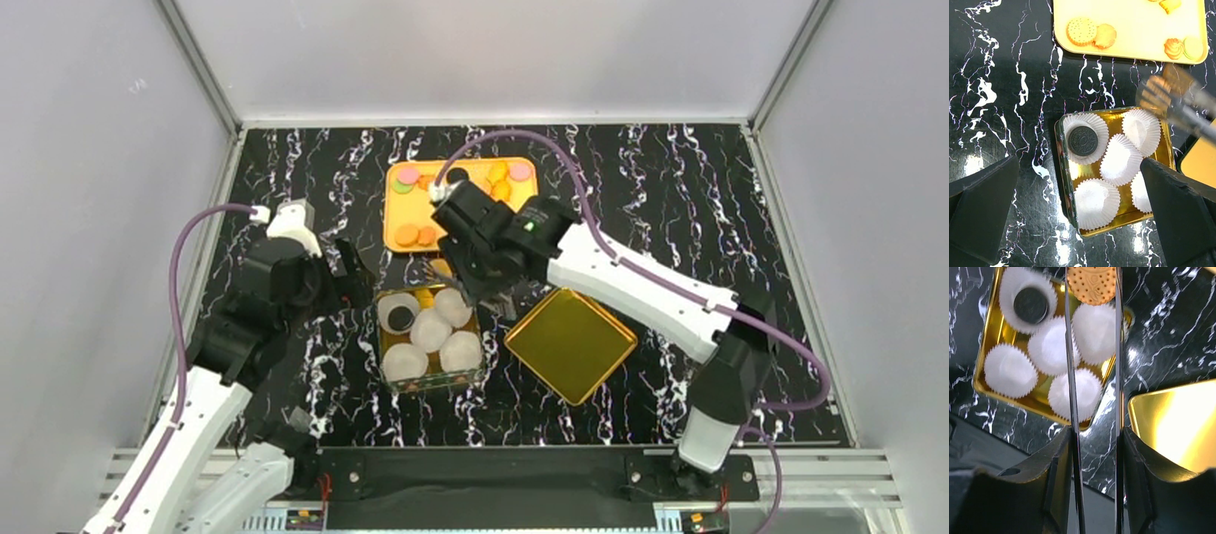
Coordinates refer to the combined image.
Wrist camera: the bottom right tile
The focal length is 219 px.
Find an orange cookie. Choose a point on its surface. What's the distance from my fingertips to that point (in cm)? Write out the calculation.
Where the fingertips would meet: pixel (1097, 431), depth ≈ 14.9 cm
Orange cookie: pixel (1091, 283), depth ≈ 18.7 cm
Forward = object depth − fingertip depth = 18.7 − 14.9 = 3.8 cm
Right of the fingertips ≈ -0.6 cm
Down from the fingertips ≈ -12.2 cm
Total distance = √(forward² + right² + down²) = √(3.8² + (-0.6)² + (-12.2)²) = 12.8 cm
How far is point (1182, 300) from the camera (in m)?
0.287
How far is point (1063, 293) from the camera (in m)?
0.266
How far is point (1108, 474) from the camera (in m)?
0.382
